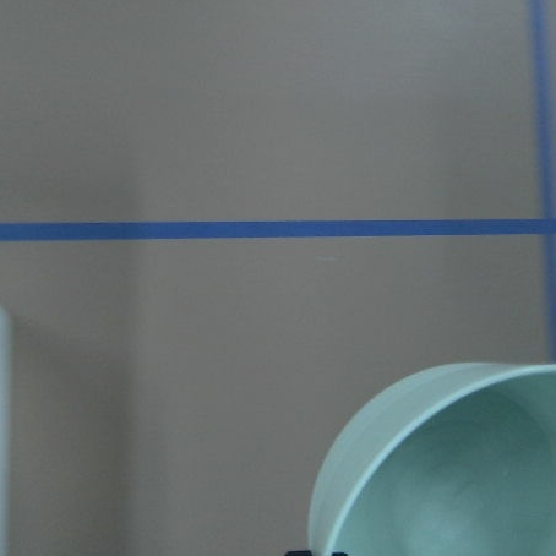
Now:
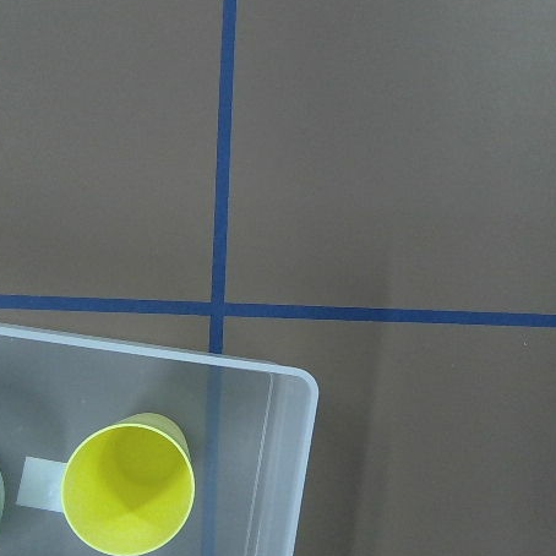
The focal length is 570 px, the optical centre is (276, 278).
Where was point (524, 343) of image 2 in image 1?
[279, 256]
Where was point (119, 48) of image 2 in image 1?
out of view
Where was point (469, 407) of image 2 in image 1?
[210, 341]
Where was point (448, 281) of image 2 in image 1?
[174, 178]
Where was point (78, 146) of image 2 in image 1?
out of view
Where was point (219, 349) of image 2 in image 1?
out of view
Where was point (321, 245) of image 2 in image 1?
out of view
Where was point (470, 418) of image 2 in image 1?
[212, 355]
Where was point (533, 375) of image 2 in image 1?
[292, 296]
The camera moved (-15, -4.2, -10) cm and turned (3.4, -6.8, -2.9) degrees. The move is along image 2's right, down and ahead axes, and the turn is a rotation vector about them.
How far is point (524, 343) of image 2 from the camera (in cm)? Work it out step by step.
Same point in image 1: (279, 256)
Lens distortion: small
Corrected for the turn = (279, 256) rotated by (-3.4, 6.8, 2.9) degrees = (347, 292)
Disparity in x = 347 − 524 = -177 px
Pixels from centre = 347 − 276 = 71 px
Depth = (focal length × move right − pixels from centre × move ahead) ÷ disparity = (570 × (-15) − 71 × (-10)) ÷ (-177) = (-8550 − (-710)) ÷ (-177) = -7840 ÷ (-177) = 44.3 cm
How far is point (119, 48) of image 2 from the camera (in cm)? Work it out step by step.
Same point in image 1: out of view, so can't triangulate
Depth by eye ≈ 42.0 cm
